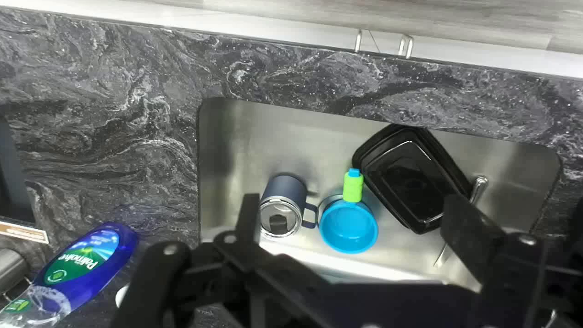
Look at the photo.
Question: For this image, is the cup seen at x=287, y=188 less than 40 cm away from the camera? Write 1 for yes and 0 for no.
Answer: 0

Question: Which object has the greater depth, the sink seen at x=295, y=131 or pixel x=318, y=255?
Answer: From the camera's viewpoint, the farther of the sink seen at x=295, y=131 and pixel x=318, y=255 is pixel x=318, y=255.

Question: If I'm looking through this camera, how far away is the counter seen at x=135, y=90, in cm?
Answer: The depth of the counter seen at x=135, y=90 is 52.0 cm.

Question: Camera distance of the lid seen at x=279, y=219, in cm?
Answer: The lid seen at x=279, y=219 is at a depth of 62.7 cm.

